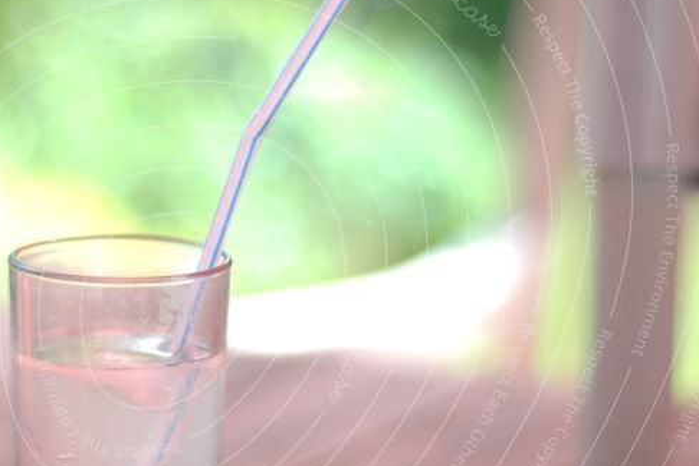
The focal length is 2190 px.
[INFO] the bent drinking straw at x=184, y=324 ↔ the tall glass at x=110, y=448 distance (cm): 4.5
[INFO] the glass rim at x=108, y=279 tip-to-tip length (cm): 6.5
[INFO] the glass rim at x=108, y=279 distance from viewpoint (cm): 62.9
